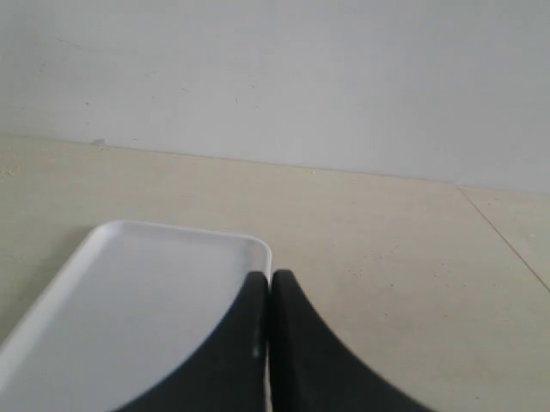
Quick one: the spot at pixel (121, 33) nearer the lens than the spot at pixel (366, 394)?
no
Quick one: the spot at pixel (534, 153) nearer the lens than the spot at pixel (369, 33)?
no
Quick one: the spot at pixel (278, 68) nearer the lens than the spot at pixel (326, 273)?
no
